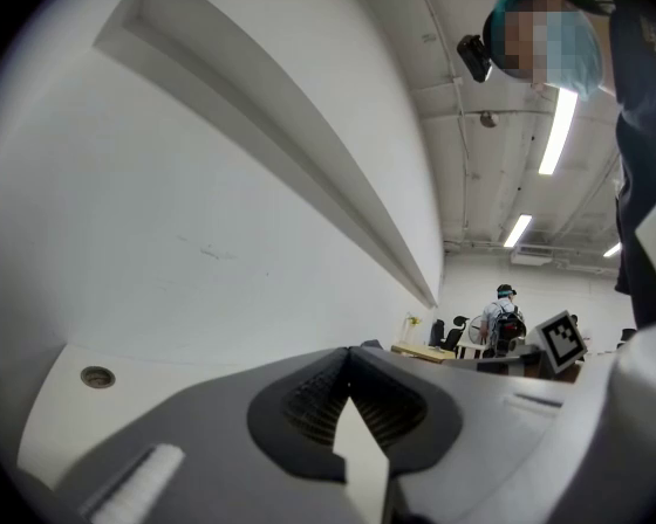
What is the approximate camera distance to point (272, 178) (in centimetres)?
51.5

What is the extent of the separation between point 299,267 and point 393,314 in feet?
3.765

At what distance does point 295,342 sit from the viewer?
2.049ft

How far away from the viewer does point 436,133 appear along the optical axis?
164.1cm

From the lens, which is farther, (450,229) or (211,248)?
(450,229)

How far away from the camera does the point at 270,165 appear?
502 mm

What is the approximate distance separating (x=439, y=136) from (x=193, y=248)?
8.497ft

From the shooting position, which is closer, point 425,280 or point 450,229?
point 425,280

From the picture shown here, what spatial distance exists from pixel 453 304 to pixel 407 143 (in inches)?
148.81

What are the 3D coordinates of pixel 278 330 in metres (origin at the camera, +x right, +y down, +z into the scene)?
(-0.169, 0.230, 0.565)

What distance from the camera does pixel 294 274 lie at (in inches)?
24.13

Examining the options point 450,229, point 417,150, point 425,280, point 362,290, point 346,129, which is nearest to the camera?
point 346,129

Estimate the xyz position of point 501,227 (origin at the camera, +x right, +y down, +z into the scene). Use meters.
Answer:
(3.376, -0.695, 2.517)

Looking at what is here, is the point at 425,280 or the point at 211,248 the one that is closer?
the point at 211,248

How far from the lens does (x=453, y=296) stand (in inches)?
136.80

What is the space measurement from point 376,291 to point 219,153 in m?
1.086

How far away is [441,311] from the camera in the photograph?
3.513 meters

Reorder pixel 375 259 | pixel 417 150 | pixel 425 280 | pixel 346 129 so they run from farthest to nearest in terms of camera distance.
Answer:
pixel 425 280, pixel 417 150, pixel 375 259, pixel 346 129

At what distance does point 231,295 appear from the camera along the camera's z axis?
44.6 cm

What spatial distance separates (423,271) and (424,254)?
0.567 feet

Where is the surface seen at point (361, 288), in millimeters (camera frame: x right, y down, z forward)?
(188, 150, 978)

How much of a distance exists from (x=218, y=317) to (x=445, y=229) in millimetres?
4007

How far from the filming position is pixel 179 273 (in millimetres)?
346
